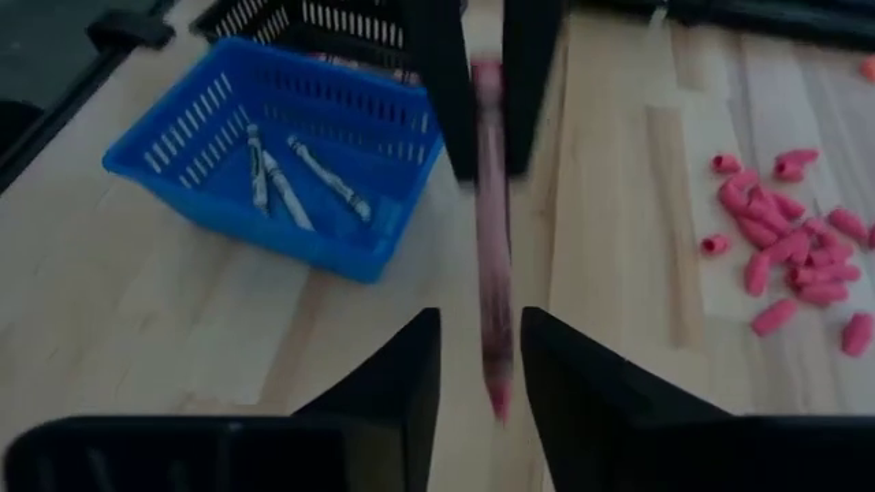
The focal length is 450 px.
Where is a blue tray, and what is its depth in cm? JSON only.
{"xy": [362, 122], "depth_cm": 28.3}
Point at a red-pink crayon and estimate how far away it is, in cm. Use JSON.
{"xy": [775, 315], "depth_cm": 25.7}
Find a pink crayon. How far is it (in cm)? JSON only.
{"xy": [842, 219], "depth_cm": 29.9}
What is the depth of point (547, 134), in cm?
32.8
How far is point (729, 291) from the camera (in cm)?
27.0
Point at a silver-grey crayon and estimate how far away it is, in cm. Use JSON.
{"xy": [330, 178], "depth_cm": 27.8}
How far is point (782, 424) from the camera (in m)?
0.04
